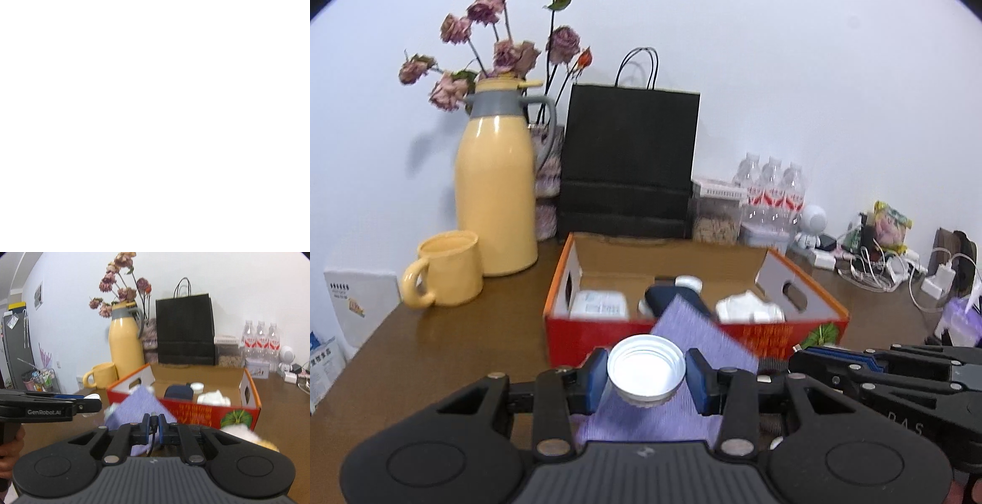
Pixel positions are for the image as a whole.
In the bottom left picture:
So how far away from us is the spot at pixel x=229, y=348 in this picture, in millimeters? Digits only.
493
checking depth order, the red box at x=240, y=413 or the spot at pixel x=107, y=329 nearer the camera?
red box at x=240, y=413
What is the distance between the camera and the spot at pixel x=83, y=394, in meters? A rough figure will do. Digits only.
0.50
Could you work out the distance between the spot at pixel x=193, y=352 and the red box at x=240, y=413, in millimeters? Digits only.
416
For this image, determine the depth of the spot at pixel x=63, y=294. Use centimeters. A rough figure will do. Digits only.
100
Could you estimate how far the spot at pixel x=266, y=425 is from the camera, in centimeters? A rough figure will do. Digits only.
23
